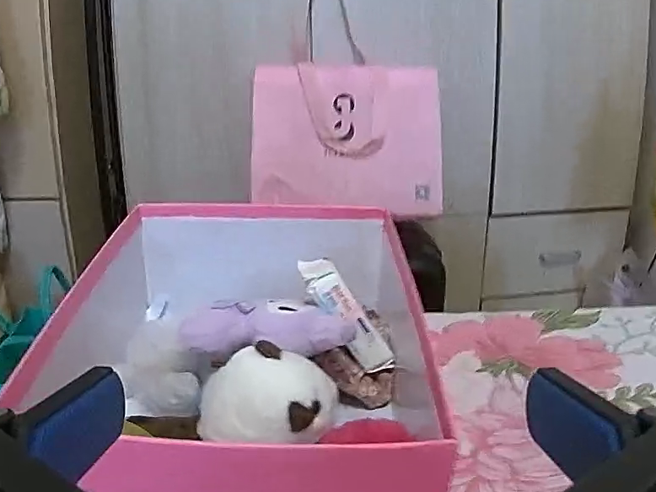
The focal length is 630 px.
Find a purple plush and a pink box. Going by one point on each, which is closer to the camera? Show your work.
Purple plush: pixel (224, 328), depth ~ 38.9 cm
Pink box: pixel (196, 256), depth ~ 51.6 cm
Compare the depths: 38.9 < 51.6
Closer to the camera: purple plush
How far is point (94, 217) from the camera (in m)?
1.372
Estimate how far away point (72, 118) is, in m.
1.255
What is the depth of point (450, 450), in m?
0.239
